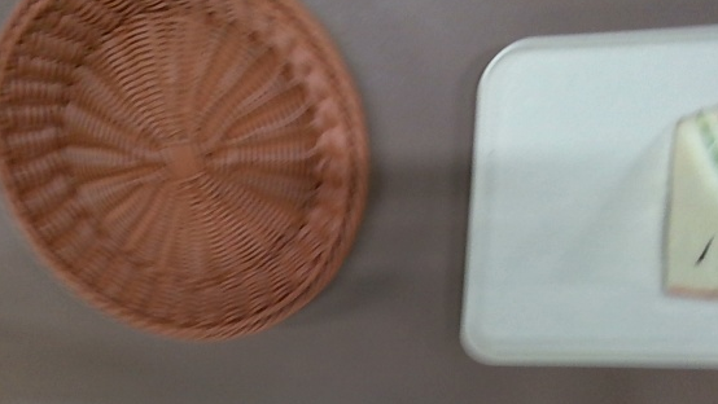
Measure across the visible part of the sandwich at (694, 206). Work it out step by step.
Actual span ≈ 15.0 cm
Edges: (694, 114), (694, 297)
Span in pixels = 297 - 114 = 183 px
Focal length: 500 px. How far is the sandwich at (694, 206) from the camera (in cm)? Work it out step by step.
Depth = focal length · actual span / span in pixels = 500 · 15.0 / 183 = 41.0 cm
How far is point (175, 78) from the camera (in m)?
0.388
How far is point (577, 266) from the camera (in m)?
0.420
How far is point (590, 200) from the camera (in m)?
0.398
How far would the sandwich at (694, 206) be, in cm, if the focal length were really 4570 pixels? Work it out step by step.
Depth = focal length · actual span / span in pixels = 4570 · 15.0 / 183 = 374.6 cm
